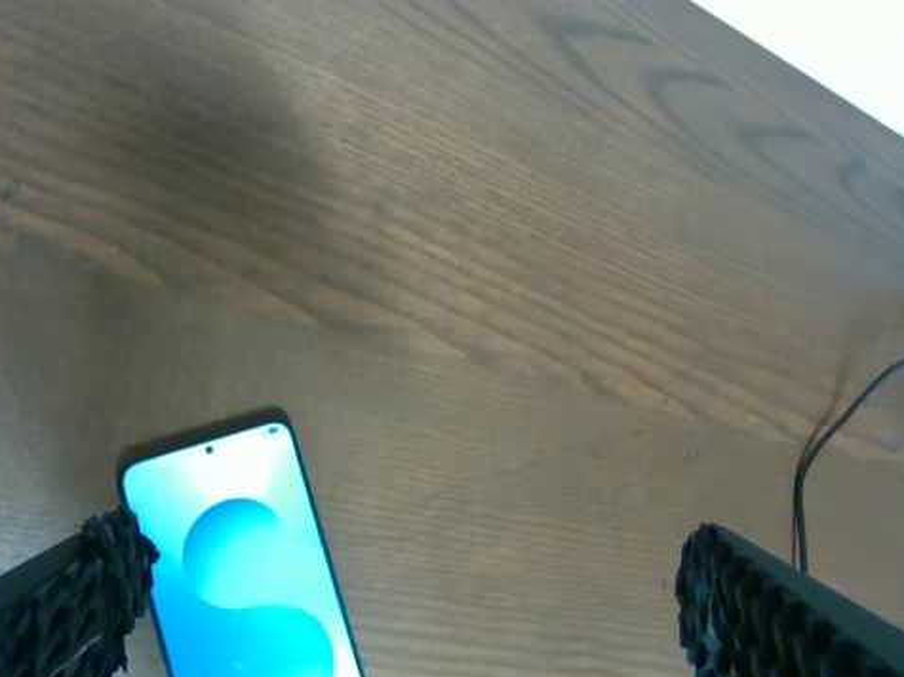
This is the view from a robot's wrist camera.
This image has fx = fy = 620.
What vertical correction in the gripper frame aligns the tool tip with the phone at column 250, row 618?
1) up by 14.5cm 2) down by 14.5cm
2

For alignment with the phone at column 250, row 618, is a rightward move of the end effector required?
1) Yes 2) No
2

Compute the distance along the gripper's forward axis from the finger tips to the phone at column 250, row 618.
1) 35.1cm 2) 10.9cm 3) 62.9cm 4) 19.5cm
2

